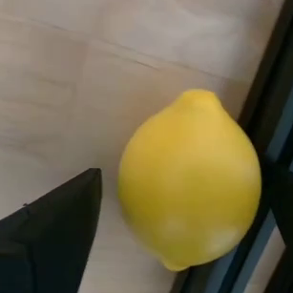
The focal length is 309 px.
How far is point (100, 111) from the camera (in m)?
0.100
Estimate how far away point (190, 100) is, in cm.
9.2
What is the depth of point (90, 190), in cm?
8.9
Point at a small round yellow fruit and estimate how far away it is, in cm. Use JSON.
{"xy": [191, 179], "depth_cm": 8.5}
